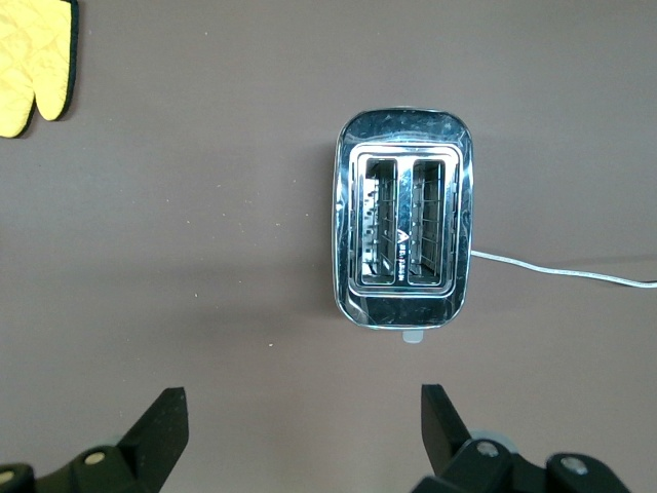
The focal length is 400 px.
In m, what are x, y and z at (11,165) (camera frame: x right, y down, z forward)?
(-0.501, -0.129, 0.617)

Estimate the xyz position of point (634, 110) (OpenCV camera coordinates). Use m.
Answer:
(0.459, -0.208, 0.594)

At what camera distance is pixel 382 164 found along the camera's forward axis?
1.467 ft

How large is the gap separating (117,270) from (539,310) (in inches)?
26.62

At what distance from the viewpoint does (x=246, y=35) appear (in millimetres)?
594

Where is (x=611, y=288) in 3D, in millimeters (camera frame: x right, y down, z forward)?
(444, 63, 623)

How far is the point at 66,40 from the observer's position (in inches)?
23.33

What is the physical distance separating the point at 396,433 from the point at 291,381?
19.6 cm

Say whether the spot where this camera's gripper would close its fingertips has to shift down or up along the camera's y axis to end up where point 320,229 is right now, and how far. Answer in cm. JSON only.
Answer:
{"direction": "up", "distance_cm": 8.9}

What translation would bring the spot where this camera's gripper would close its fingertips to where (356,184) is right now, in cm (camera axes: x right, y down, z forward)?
(3.9, -12.9, 27.1)

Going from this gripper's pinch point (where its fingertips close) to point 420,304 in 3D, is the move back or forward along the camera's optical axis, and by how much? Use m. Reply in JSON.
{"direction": "forward", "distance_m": 0.284}

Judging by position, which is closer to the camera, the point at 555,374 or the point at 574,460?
the point at 574,460

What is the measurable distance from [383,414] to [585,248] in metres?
0.417

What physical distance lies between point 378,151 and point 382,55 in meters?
0.249

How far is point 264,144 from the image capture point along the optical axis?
0.608 meters

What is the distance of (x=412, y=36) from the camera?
589 millimetres

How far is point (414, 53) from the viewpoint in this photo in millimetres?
592

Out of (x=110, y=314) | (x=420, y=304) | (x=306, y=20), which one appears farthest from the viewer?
(x=110, y=314)

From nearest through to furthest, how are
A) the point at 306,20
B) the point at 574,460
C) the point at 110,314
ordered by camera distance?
the point at 574,460
the point at 306,20
the point at 110,314

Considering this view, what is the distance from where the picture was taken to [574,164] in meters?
0.605

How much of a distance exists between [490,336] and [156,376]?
0.547 m

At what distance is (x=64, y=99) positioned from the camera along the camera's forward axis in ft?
1.959

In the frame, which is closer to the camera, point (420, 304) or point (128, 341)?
point (420, 304)

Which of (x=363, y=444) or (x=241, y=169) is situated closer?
(x=241, y=169)

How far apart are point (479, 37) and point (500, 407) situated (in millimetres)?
581

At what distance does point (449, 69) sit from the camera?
0.593m

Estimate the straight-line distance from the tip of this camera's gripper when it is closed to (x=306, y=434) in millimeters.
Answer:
554
